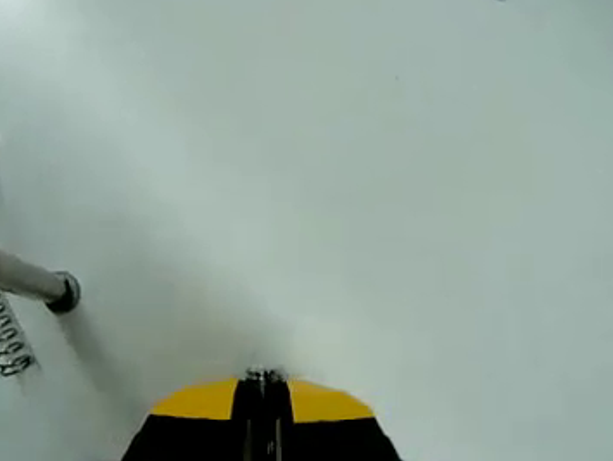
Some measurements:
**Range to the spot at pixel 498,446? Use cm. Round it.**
13 cm

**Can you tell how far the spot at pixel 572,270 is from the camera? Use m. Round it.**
0.16 m

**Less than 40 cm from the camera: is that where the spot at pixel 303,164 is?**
yep

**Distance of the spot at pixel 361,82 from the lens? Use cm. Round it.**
17 cm

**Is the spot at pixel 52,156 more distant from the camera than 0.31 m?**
nope

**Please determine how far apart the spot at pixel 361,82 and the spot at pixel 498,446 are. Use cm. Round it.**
19 cm

